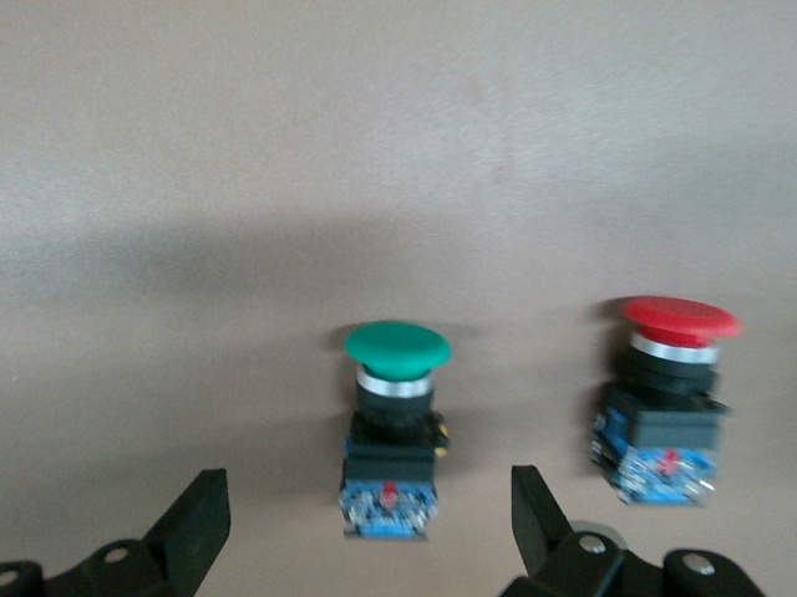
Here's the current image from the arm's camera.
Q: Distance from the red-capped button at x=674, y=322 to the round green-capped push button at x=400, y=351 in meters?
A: Roughly 0.098 m.
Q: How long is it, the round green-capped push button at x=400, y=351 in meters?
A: Roughly 0.038 m.
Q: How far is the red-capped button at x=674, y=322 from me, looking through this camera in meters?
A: Roughly 0.170 m.
